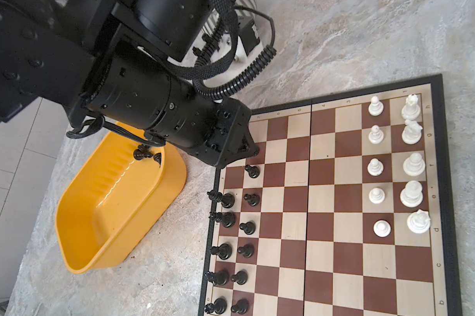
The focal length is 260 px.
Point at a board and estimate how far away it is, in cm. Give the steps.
Pixel: (334, 279)
Edge pixels: (206, 242), (454, 222)
Apparent size = √((454 - 206)² + (242 - 222)²) = 249 px
Real size ≈ 29.2 cm
Depth = focal length × real size / apparent size = 260 × 29.2 / 249 = 30.5 cm
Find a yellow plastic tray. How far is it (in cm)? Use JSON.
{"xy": [121, 191], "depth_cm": 49.9}
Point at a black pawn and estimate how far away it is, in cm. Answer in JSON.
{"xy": [241, 306], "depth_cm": 31.6}
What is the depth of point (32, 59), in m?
0.143
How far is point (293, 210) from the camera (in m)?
0.325
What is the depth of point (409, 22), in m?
0.335
